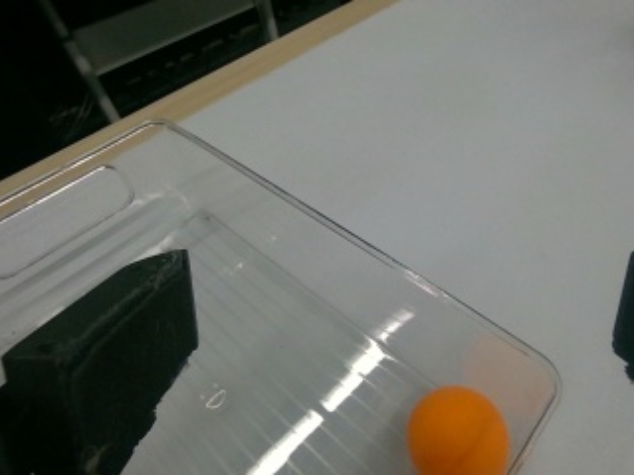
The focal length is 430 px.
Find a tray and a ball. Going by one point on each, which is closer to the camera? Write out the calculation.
Tray: pixel (274, 222), depth ≈ 30.7 cm
Ball: pixel (460, 434), depth ≈ 16.2 cm
Compare the depths: 16.2 < 30.7
Answer: ball
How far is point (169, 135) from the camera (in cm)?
26.1
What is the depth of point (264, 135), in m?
0.382
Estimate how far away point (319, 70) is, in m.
0.452
